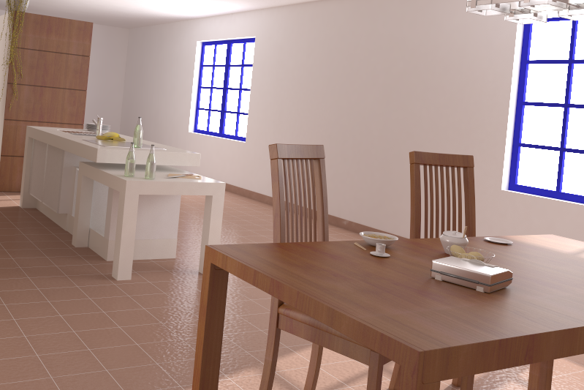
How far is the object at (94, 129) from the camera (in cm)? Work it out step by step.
Opposite edges: (85, 128), (110, 129)
True size ≈ 25.1 cm
Apparent size = √((110 − 85)² + (129 − 128)²) = 25 px
Focal length ≈ 650 px
Distance from the camera = focal length × true size / apparent size = 650 × 25.1 / 25 = 652.6 cm
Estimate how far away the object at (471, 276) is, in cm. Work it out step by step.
Opposite edges: (431, 264), (510, 283)
True size ≈ 23.9 cm
Apparent size = √((510 − 431)² + (283 − 264)²) = 81 px
Distance from the camera = focal length × true size / apparent size = 650 × 23.9 / 81 = 191.8 cm
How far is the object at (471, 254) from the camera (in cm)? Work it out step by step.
Opposite edges: (449, 248), (493, 257)
True size ≈ 15.1 cm
Apparent size = √((493 − 449)² + (257 − 248)²) = 45 px
Distance from the camera = focal length × true size / apparent size = 650 × 15.1 / 45 = 218.1 cm
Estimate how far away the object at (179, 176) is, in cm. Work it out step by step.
Opposite edges: (167, 175), (194, 175)
True size ≈ 19.4 cm
Apparent size = 194 − 167 = 27 px
Distance from the camera = focal length × true size / apparent size = 650 × 19.4 / 27 = 467.0 cm
